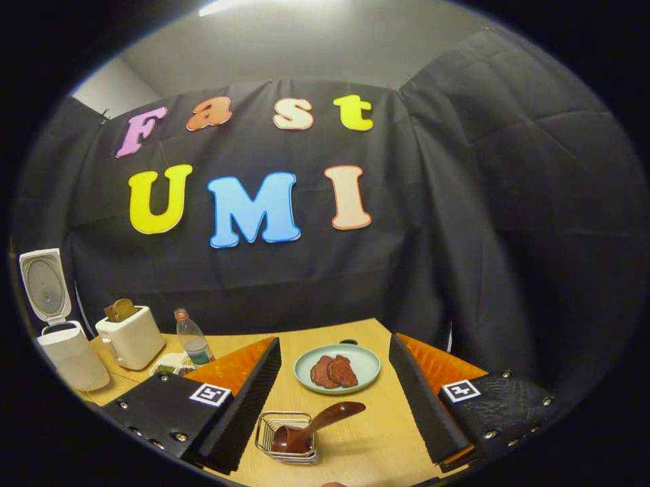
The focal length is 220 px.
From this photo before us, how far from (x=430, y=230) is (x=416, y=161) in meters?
0.35

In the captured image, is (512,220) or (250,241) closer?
(512,220)

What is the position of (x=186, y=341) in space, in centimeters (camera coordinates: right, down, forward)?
(-29.2, 22.9, 34.3)

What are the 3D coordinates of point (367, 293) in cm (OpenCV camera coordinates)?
(16.5, 22.4, 82.0)

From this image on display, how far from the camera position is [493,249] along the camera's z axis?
0.56 meters

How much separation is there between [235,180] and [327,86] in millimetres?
740

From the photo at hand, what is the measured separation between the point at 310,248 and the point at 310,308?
0.836ft

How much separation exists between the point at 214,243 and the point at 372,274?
61.4cm

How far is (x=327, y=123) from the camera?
830 mm

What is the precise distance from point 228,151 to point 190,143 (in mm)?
207

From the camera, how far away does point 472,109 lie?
0.52 meters

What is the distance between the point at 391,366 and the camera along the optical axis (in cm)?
41.9

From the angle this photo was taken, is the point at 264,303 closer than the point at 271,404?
No

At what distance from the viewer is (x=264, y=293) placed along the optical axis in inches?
29.84

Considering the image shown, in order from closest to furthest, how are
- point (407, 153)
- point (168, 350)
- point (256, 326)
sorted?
1. point (168, 350)
2. point (256, 326)
3. point (407, 153)

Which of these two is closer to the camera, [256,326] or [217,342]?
[217,342]

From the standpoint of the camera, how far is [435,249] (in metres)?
0.75

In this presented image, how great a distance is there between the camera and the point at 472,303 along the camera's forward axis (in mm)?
597

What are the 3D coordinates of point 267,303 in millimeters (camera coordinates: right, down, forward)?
(-213, 251, 758)

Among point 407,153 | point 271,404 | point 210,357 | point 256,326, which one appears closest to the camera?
point 271,404

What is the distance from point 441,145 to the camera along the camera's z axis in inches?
28.39

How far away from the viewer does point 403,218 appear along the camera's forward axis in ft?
2.76

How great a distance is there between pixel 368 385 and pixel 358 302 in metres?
0.46
